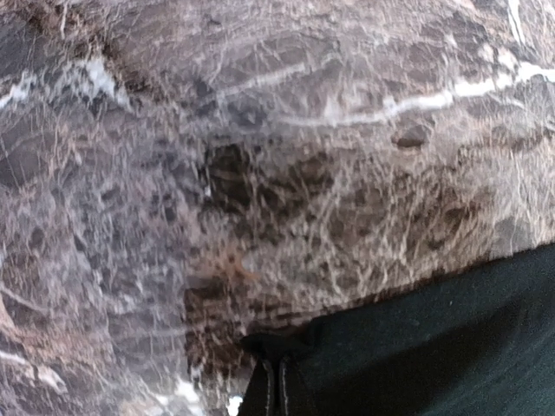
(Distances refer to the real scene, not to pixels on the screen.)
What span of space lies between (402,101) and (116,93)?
0.329ft

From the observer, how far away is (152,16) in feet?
0.289

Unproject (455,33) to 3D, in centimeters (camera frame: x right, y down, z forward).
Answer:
(7.7, -7.3, 9.2)

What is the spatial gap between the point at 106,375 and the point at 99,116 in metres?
0.100

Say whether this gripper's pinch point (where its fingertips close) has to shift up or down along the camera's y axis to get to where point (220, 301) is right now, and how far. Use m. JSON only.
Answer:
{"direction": "up", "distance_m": 0.024}

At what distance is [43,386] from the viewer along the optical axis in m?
0.094

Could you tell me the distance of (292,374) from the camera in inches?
2.99

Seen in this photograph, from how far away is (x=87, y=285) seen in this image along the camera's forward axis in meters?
0.092

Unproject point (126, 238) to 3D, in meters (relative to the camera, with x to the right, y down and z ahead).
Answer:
(-0.048, 0.010, 0.092)

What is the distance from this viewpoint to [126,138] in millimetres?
90

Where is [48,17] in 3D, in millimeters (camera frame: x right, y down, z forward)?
(-96, -83, 85)

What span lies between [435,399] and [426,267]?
0.216ft

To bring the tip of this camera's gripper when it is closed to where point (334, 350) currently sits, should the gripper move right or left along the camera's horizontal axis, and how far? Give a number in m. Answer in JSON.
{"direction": "right", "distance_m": 0.020}

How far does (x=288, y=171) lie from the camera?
0.304 feet

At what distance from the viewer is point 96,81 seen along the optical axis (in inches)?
3.49

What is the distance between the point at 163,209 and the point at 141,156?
0.063ft

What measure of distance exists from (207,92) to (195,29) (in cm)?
2.6

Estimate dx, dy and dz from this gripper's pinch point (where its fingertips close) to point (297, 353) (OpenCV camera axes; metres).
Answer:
(0.007, -0.004, 0.003)

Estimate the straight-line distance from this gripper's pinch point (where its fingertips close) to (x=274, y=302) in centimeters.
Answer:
2.3

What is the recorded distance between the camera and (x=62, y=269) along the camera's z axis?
92 millimetres

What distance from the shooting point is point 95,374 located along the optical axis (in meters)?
0.094

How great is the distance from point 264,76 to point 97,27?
7.1 centimetres
